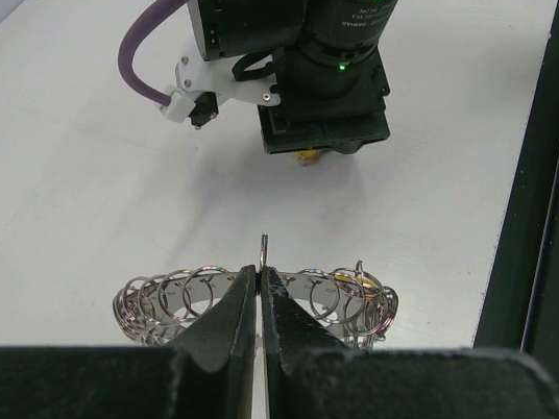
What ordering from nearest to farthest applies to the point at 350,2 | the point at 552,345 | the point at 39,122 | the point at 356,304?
the point at 356,304, the point at 350,2, the point at 552,345, the point at 39,122

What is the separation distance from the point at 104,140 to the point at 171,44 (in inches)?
6.40

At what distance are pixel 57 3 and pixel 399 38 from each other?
1.607 ft

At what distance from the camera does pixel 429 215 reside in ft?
1.217

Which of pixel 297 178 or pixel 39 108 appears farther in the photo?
pixel 39 108

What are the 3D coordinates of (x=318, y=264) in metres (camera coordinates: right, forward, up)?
(0.034, 0.356, -0.048)

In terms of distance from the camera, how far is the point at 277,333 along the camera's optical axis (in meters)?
0.086

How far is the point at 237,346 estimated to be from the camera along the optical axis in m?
0.077

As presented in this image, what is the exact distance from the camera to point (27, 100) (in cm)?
50.0

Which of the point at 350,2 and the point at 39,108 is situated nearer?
the point at 350,2

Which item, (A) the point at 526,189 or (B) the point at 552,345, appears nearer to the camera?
(B) the point at 552,345

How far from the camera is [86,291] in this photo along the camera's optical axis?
0.363 m

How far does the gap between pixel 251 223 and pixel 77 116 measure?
0.867 ft

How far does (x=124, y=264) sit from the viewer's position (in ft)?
1.224

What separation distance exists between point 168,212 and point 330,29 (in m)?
0.234

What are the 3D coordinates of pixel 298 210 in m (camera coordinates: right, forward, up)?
(0.018, 0.385, -0.001)

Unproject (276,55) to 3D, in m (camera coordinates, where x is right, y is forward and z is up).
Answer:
(-0.002, 0.296, 0.109)

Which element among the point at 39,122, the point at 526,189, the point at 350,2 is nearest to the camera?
the point at 350,2

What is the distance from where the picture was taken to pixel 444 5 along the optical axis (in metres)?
0.509

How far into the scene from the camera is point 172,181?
0.416 meters

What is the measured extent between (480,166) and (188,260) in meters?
0.286

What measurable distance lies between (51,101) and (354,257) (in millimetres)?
411

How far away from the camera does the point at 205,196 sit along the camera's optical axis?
1.322 ft
